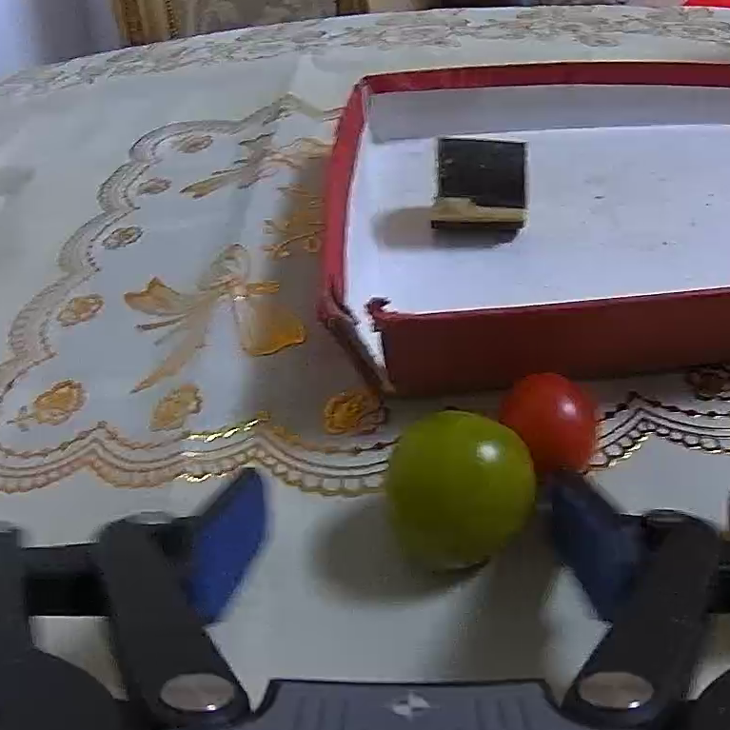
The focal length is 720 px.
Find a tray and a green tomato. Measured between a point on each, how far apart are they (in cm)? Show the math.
Tray: at (713, 212), depth ≈ 27.7 cm
Green tomato: at (460, 487), depth ≈ 14.4 cm
Gap in the image plane ≈ 14.0 cm
Depth gap = 27.7 − 14.4 = 13.3 cm
Distance = √(gap in the image plane² + depth gap²) = √(14.0² + 13.3²) = 19.3 cm
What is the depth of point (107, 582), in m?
0.079
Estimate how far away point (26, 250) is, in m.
0.294
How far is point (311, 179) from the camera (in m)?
0.318
